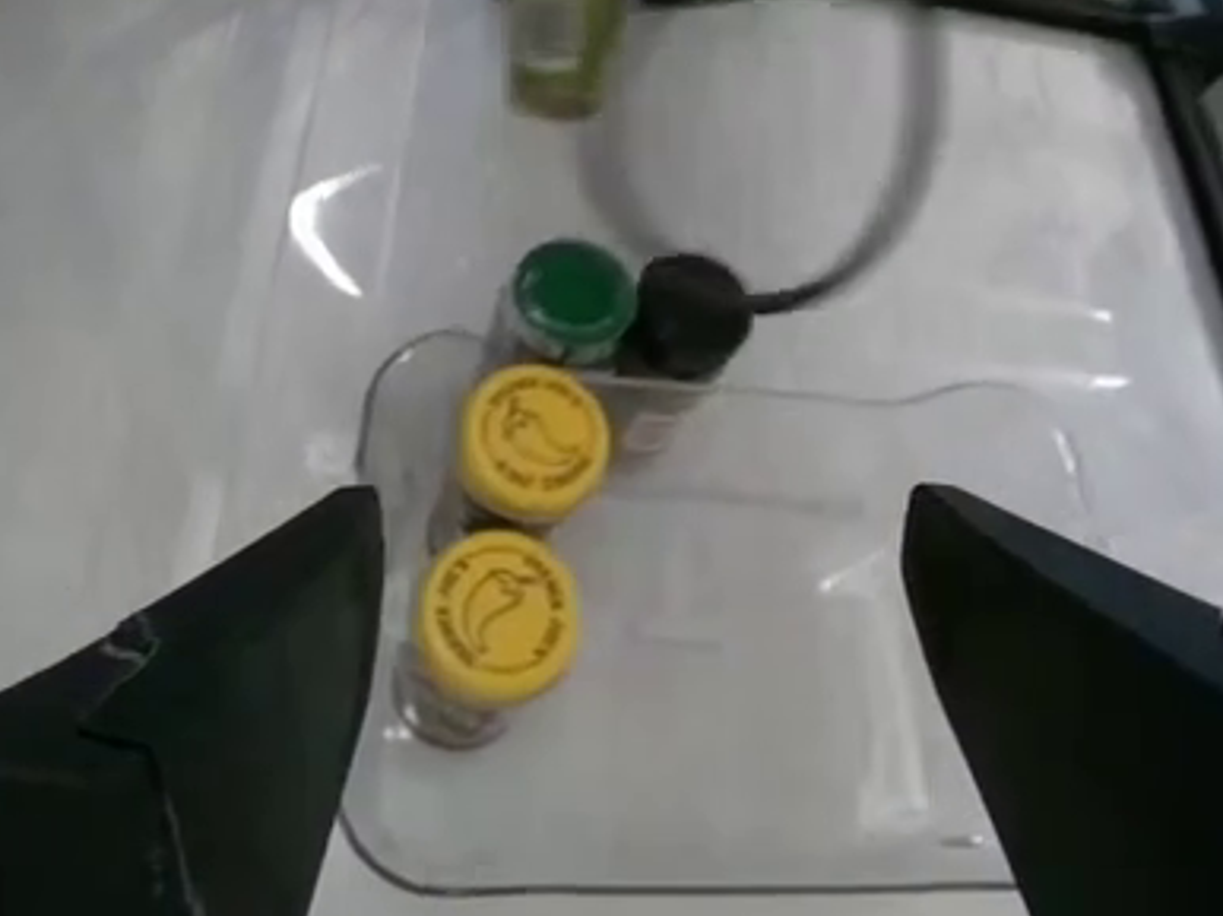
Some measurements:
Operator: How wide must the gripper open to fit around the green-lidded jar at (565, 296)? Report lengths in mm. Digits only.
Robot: 47
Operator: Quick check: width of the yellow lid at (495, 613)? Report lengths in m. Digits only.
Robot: 0.05
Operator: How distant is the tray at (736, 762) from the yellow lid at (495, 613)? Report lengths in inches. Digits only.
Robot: 6
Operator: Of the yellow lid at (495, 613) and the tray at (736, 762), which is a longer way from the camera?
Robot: tray
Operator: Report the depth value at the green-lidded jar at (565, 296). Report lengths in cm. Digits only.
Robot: 36
